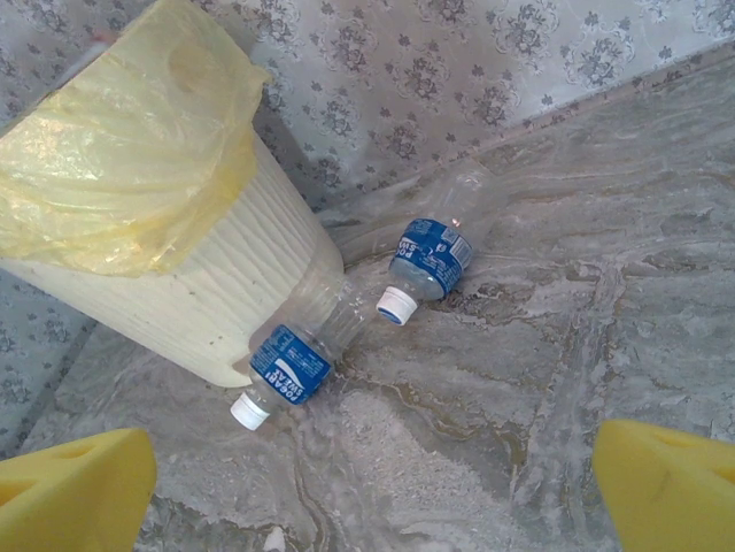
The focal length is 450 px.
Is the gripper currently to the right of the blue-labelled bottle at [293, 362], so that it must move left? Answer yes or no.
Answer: yes
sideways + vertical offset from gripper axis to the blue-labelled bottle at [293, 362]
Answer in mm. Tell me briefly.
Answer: It's 65 mm left and 160 mm down.
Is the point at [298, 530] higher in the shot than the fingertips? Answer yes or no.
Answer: No.
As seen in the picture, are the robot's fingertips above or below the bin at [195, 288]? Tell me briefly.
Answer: In the picture, the robot's fingertips are below the bin at [195, 288].
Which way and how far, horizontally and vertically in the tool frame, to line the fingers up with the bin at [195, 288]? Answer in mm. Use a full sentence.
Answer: It's 143 mm left and 95 mm down in the gripper's frame.
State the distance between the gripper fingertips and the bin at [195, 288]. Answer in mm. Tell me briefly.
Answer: 313 mm away.
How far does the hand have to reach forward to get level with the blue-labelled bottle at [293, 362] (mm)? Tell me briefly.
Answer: 248 mm ahead.
